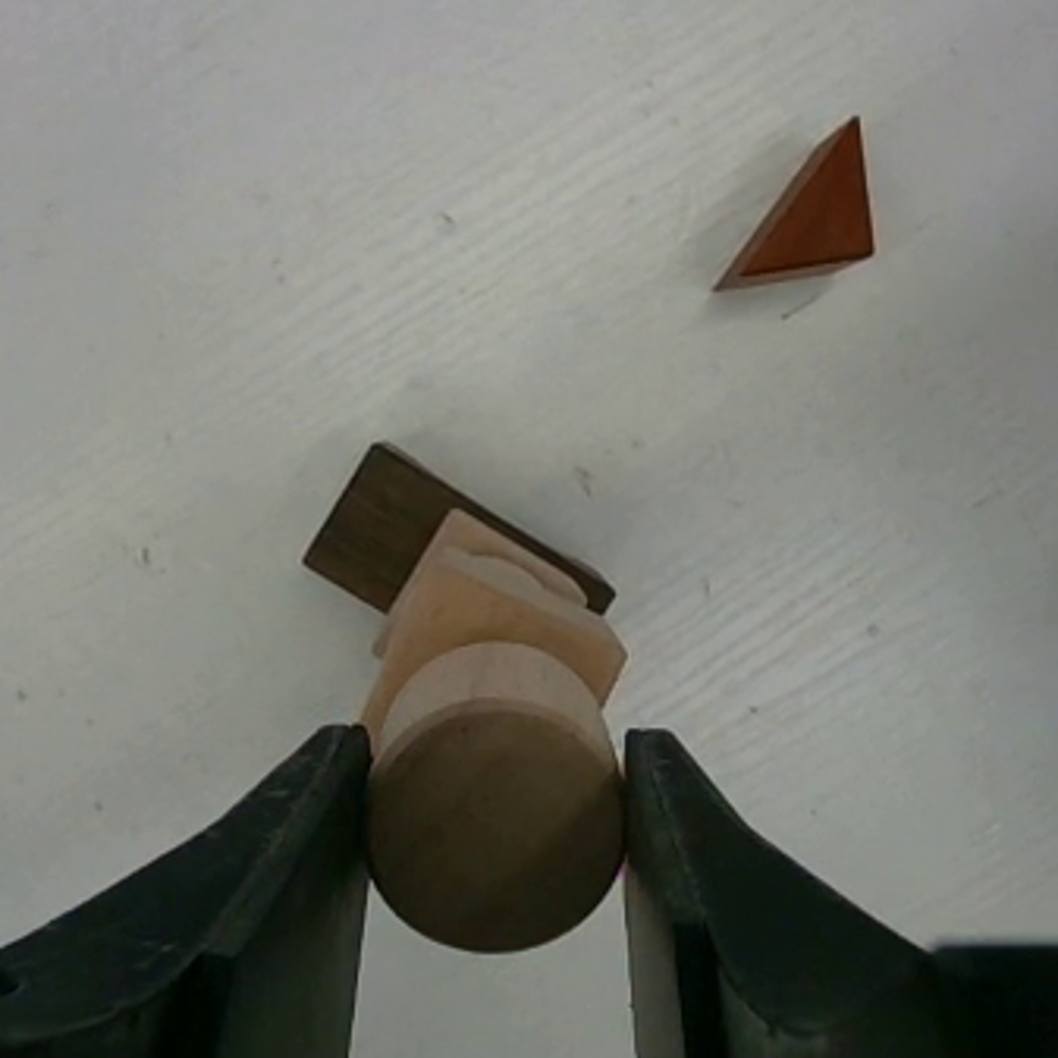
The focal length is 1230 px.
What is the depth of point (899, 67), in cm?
28.6
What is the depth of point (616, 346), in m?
0.287
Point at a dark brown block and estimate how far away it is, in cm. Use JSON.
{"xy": [384, 522], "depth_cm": 25.6}
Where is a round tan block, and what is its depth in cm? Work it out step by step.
Location: (494, 792)
Edge pixels: (496, 645), (496, 949)
Span in pixels = 949 − 645 = 304 px
Physical span ≈ 3.6 cm
Distance = focal length × physical span ÷ span in pixels = 1230 × 3.6 ÷ 304 = 14.6 cm
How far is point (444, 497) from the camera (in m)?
0.256
